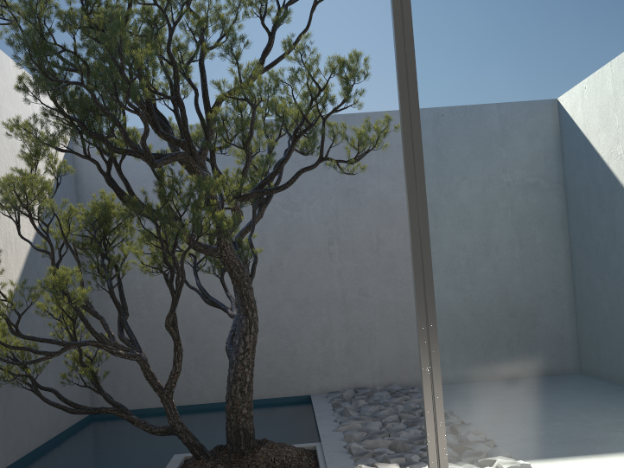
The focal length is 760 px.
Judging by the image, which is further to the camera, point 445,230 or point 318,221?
point 318,221

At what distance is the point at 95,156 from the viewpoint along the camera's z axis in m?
7.58

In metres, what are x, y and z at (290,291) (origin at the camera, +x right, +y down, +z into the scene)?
(-0.21, 0.57, 7.54)

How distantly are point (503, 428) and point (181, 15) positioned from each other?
2932 mm

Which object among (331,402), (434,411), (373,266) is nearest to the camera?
(434,411)

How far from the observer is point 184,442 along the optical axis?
452 centimetres

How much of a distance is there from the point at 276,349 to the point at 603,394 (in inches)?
234

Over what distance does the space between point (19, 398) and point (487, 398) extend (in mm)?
4608

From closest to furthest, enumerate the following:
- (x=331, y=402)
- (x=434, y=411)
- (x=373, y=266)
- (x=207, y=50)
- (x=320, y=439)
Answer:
1. (x=434, y=411)
2. (x=207, y=50)
3. (x=320, y=439)
4. (x=331, y=402)
5. (x=373, y=266)

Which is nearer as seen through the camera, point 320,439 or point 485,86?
point 485,86

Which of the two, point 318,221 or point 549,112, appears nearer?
point 549,112

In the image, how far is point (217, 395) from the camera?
7443 millimetres

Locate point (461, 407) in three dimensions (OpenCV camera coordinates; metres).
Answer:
(0.33, 0.39, 1.69)

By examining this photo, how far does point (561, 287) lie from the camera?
1.72m

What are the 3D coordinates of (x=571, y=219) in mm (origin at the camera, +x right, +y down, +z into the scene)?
(585, -32, 1729)

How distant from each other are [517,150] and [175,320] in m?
2.93

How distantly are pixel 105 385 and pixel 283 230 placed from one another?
7.59 ft

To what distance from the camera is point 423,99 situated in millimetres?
1738

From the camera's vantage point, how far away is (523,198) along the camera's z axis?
1729 millimetres

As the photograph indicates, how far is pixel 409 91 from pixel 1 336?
3686mm

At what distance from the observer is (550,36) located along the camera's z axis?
176cm

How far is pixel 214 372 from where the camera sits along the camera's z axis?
746cm

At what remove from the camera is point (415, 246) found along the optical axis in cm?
170
